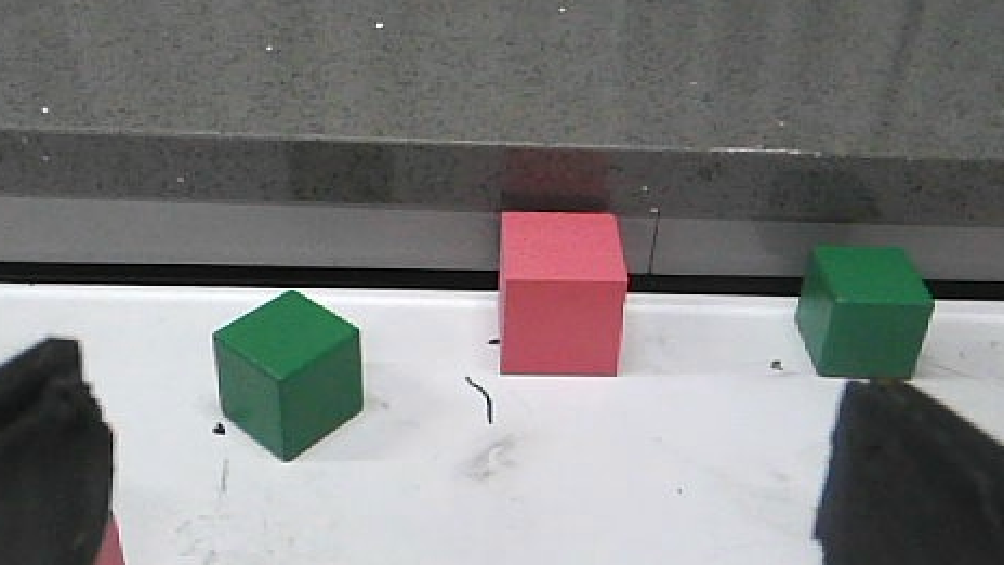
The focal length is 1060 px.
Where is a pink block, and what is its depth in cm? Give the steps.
Position in the image: (563, 276)
Edge pixels: (563, 213), (563, 373)
Span in pixels = 373 - 213 = 160 px
Real span ~ 8.1 cm
Depth = focal length * real span / span in pixels = 1060 * 8.1 / 160 = 53.7 cm
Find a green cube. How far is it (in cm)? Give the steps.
Position in the image: (288, 366)
Edge pixels: (225, 414), (354, 327)
Span in pixels = sqrt((354 - 225)**2 + (414 - 327)**2) = 156 px
Real span ~ 7.4 cm
Depth = focal length * real span / span in pixels = 1060 * 7.4 / 156 = 50.3 cm
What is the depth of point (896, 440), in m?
0.09
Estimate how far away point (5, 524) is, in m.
0.08
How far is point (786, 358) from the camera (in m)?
0.55
